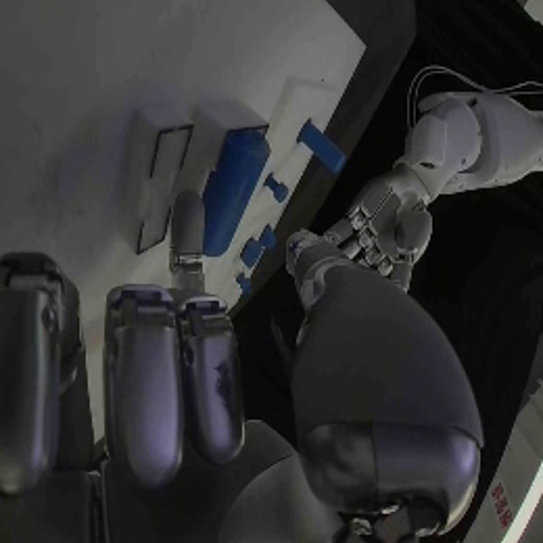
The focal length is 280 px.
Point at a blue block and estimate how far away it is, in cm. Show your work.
Location: (234, 189)
Edges: (207, 180), (250, 197)
Size in pixels = √((250 - 207)² + (197 - 180)²) = 46 px
True size ≈ 2.2 cm
Distance = focal length × true size / size in pixels = 280 × 2.2 / 46 = 13.4 cm
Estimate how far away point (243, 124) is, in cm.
12.8
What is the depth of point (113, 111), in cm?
8.4
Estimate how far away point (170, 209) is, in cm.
12.9
